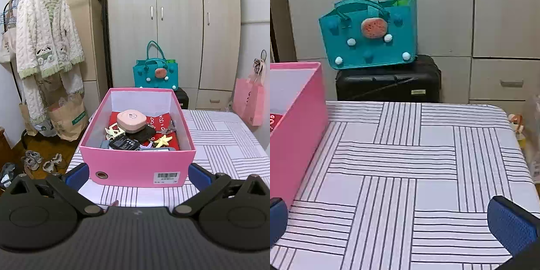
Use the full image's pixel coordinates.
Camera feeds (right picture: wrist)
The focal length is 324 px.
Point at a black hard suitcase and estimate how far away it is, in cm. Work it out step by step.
Position in the image: (388, 80)
Edges: (335, 78), (441, 78)
Span in pixels = 441 − 335 = 106 px
Physical span ≈ 35.9 cm
Depth = focal length × physical span / span in pixels = 324 × 35.9 / 106 = 109.7 cm
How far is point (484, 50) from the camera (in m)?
1.21
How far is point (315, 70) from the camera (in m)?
0.49
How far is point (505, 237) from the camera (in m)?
0.11
